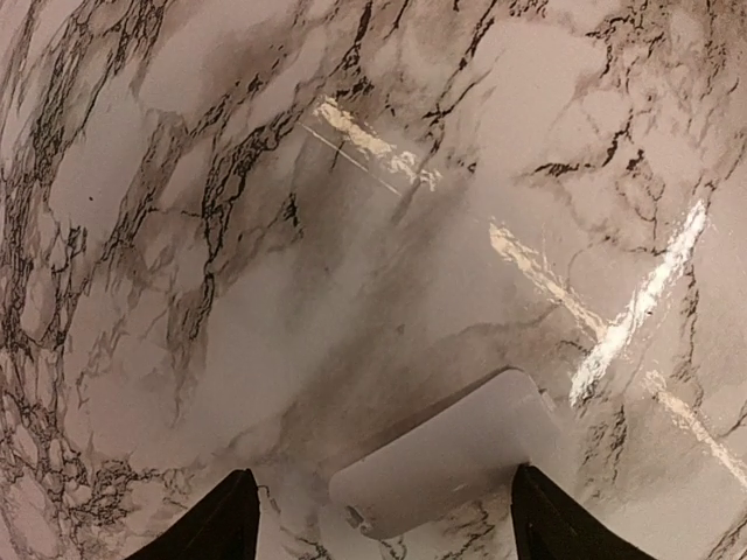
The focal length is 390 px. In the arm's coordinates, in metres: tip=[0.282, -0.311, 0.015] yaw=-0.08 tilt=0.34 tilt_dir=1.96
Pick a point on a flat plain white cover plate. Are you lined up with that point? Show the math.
Flat plain white cover plate: pixel (449, 455)
Spot straight below the gripper: (389, 477)
Error right in the image ≈ 0.015 m
Error up in the image ≈ 0.008 m
Image right, in the arm's axes = (cos(yaw), sin(yaw)) = (cos(-0.08), sin(-0.08)) = (0.997, -0.080)
Image up, in the arm's axes = (-sin(yaw), cos(yaw)) = (0.080, 0.997)
Move = error right * image right + error up * image up = 0.015 * (0.997, -0.080) + 0.008 * (0.080, 0.997) = (0.016, 0.007) m
Goal = tip + move = (0.282, -0.311) + (0.016, 0.007) = (0.298, -0.304) m
Distance to move = sqrt(0.016^2 + 0.007^2) = 0.017 m
Lined up (within 0.02 m)? 0.017 < 0.02, so yes
